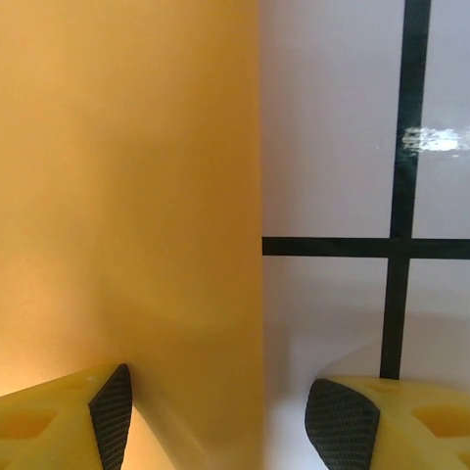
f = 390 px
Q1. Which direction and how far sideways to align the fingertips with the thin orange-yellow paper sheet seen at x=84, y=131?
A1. left 0.027 m

